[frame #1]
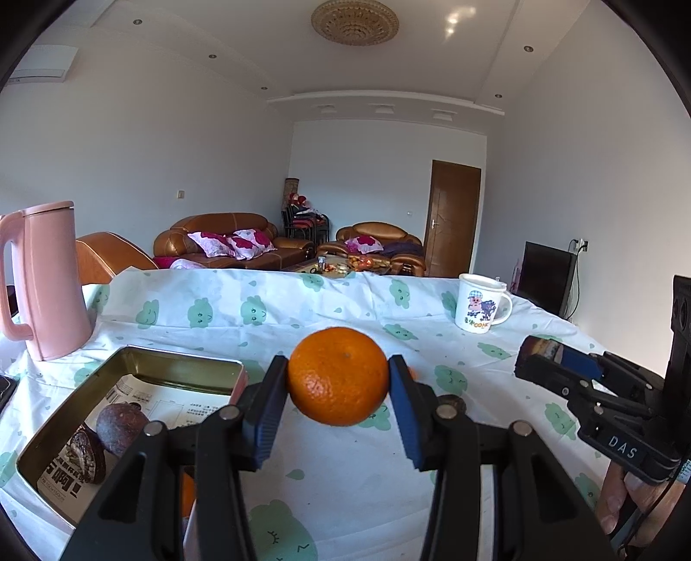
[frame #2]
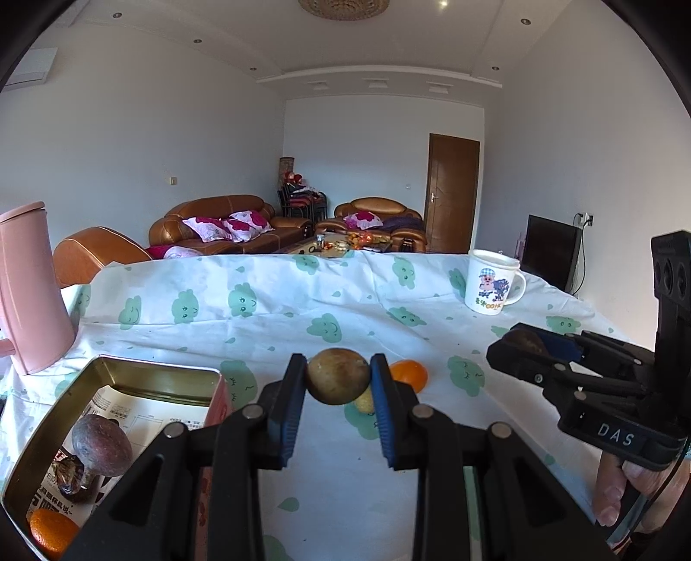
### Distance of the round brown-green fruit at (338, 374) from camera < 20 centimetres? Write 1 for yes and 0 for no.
1

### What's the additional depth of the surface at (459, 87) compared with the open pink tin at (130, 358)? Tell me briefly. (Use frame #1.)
Something like 220.7 centimetres.

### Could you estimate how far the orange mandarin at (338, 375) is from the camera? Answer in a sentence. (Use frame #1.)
The camera is 10.0 centimetres from the orange mandarin at (338, 375).

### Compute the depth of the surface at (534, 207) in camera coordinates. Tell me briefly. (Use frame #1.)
Looks like 213.1 centimetres.

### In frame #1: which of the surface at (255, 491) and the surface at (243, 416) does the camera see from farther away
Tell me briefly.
The surface at (255, 491), by depth.

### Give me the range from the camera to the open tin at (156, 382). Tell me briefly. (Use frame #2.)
Looks like 18.9 centimetres.

